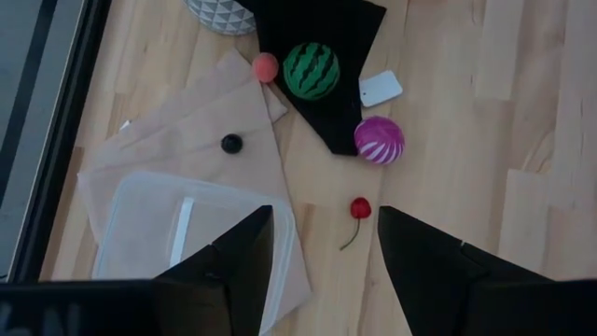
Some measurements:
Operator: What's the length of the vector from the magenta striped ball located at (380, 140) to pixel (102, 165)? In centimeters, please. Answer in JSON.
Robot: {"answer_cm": 33.1}
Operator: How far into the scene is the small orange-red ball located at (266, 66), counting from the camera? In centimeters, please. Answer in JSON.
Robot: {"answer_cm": 34.5}
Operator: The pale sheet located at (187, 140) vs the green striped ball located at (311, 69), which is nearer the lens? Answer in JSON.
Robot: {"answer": "green striped ball"}
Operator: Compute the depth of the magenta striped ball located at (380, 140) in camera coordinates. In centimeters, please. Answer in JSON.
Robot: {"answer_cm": 30.9}
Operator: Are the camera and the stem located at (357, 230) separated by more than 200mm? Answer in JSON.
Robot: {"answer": true}
